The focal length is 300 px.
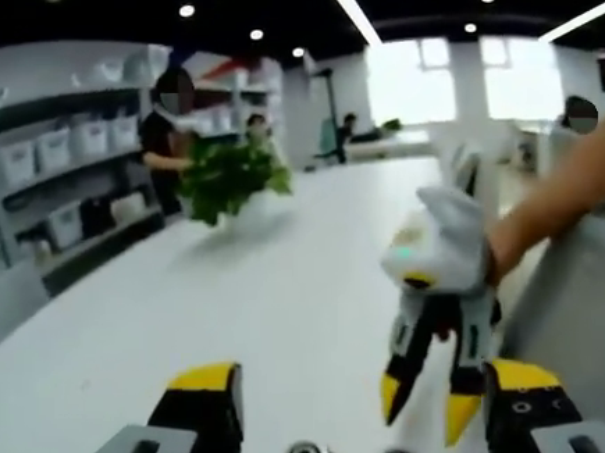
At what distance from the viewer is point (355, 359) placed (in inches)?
13.45

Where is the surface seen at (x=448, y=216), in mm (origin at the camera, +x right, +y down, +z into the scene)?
(96, -7, 179)

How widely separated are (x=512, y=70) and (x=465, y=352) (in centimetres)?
563.4

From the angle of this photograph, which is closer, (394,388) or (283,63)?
(394,388)

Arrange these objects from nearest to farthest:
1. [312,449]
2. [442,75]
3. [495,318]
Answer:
[495,318]
[312,449]
[442,75]

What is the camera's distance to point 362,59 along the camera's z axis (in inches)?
182.59

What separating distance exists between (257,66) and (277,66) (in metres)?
0.524

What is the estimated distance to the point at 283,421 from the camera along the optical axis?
0.890 ft

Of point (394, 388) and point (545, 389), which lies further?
point (394, 388)

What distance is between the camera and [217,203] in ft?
2.670

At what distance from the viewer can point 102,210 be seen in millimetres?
1970

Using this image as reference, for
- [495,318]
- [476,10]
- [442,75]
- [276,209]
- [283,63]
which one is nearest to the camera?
[495,318]

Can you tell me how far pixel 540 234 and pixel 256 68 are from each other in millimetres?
4732

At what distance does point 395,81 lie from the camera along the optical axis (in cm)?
455.9

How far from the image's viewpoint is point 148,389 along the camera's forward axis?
0.342 m

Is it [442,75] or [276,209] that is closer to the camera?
[276,209]

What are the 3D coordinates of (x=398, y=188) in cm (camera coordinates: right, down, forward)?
(37.2, -15.1, 111.0)

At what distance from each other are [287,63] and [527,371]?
18.715 ft

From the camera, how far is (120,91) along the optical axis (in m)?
1.888

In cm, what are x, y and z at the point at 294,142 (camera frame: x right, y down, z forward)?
(-18.0, -151.5, 523.2)

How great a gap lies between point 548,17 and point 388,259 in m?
5.206

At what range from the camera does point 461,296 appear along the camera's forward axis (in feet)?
0.680

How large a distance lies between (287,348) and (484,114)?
207.47 inches
